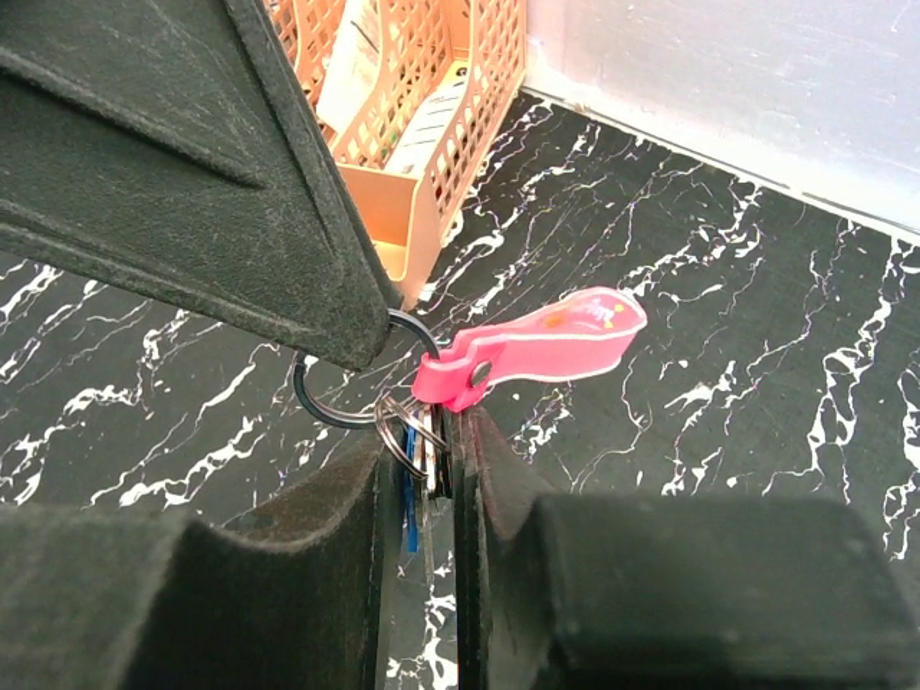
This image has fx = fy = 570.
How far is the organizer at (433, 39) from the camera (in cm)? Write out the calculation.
Actual size ≈ 12.6 cm
Opposite edges: (356, 116), (483, 160)
Apparent size = √((483 − 356)² + (160 − 116)²) = 134 px
Distance = focal length × actual size ÷ apparent size = 570 × 12.6 ÷ 134 = 53.6 cm
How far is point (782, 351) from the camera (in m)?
0.413
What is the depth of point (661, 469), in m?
0.381
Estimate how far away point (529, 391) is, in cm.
42.1
